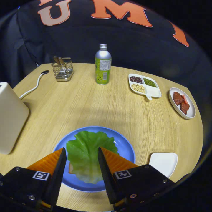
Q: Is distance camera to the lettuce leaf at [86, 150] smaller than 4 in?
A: No.
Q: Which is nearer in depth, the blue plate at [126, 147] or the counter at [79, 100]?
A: blue plate
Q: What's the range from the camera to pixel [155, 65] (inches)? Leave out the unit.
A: 21.5
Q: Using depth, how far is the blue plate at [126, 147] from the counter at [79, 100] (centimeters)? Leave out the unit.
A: 25.2
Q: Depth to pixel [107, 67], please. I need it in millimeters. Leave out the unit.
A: 355
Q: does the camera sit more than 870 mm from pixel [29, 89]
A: No.
